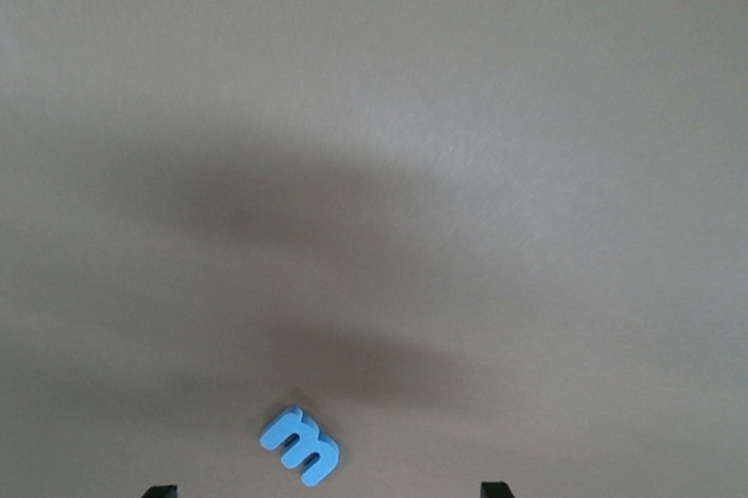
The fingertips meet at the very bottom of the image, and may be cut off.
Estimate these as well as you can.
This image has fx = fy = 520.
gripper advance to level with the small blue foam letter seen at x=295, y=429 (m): 0.078
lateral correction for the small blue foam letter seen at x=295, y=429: left
